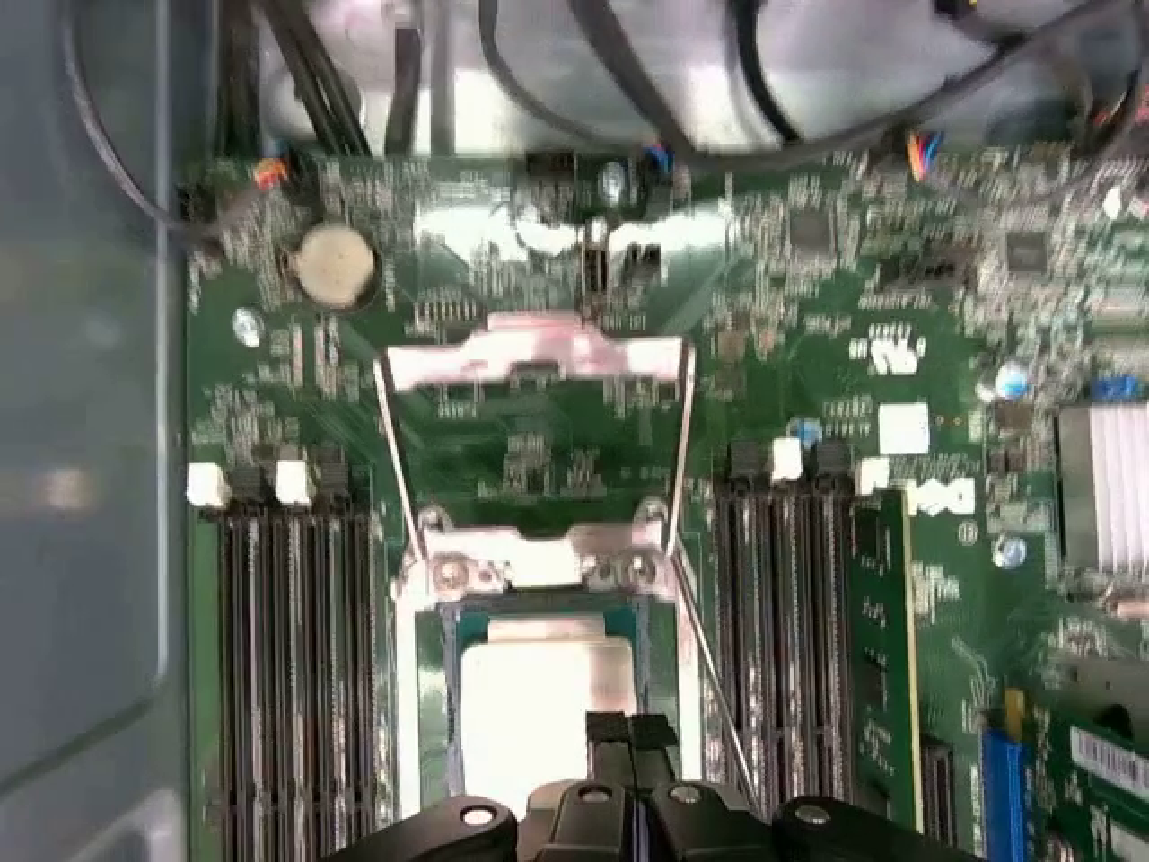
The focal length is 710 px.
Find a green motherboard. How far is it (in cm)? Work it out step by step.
Location: (884, 324)
Edges: (192, 507), (1070, 507)
Size in the image = 1070 - 192 = 878 px
Actual size ≈ 22.0 cm
Depth = focal length · actual size / size in the image = 710 · 22.0 / 878 = 17.8 cm
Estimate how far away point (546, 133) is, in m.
0.199
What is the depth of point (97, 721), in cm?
14.6
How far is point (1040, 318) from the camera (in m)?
0.186
